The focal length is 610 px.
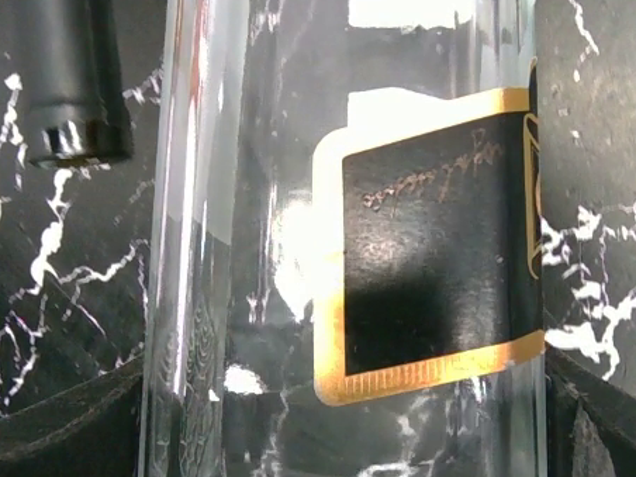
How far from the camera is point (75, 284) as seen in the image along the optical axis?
271mm

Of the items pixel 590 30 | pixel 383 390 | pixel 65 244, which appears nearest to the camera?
pixel 383 390

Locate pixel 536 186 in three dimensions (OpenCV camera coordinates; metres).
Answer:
(0.036, -0.009, 0.099)

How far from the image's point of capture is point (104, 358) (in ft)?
0.883

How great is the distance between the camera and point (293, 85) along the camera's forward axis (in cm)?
9.7

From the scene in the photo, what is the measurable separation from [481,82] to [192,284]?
0.055m

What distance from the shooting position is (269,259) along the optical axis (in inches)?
3.71

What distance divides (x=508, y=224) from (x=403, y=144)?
0.020 metres

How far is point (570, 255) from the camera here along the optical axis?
0.191 meters

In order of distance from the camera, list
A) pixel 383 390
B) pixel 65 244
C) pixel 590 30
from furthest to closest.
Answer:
1. pixel 65 244
2. pixel 590 30
3. pixel 383 390

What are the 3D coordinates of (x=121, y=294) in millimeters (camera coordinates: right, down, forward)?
(-80, 24, 262)

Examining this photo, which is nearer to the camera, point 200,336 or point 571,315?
point 200,336

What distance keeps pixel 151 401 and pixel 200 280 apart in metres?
0.022

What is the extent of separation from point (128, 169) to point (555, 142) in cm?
16.3

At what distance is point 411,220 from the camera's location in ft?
0.299

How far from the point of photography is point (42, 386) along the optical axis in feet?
0.931

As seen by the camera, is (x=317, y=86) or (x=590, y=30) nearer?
(x=317, y=86)

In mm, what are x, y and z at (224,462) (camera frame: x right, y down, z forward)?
(-14, 34, 93)

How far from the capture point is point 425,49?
95 mm

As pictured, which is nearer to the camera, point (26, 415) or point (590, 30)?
point (26, 415)

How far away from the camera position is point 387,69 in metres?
0.095

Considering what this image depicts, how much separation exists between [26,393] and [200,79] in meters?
0.238

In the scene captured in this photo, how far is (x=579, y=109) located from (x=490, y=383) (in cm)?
12.9
